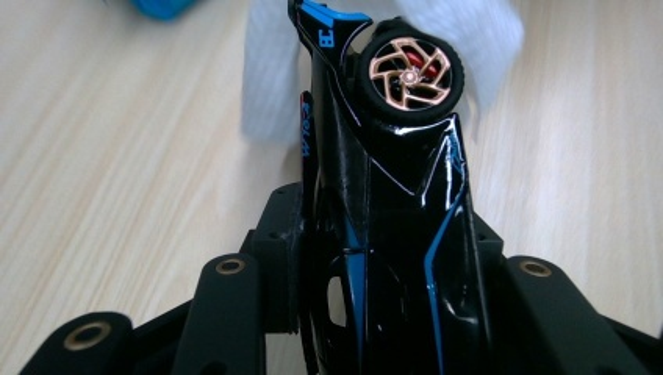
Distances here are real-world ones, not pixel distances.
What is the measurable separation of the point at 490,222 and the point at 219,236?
0.111 m

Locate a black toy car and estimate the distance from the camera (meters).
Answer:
(391, 194), 0.072 meters

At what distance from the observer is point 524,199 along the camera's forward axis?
0.133 m

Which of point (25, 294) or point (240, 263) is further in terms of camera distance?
point (25, 294)

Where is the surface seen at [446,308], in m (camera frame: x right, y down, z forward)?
(0.023, 0.024, 0.067)

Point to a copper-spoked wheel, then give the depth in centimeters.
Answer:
[410, 74], 7.2 centimeters

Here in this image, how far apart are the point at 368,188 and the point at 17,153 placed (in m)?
0.202

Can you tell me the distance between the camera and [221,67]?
177mm

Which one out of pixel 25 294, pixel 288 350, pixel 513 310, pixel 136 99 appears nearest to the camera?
pixel 513 310

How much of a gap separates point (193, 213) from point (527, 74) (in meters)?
0.162

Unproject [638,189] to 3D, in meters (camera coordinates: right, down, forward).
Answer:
(0.116, 0.001, 0.128)

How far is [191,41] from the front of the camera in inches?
7.31

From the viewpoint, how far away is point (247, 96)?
0.168 meters

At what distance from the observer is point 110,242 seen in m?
0.152

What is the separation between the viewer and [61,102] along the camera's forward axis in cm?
18.5

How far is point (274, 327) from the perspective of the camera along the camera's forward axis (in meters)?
0.075

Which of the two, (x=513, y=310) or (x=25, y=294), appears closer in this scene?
(x=513, y=310)

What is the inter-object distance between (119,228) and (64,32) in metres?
0.139

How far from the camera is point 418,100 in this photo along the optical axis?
0.071m
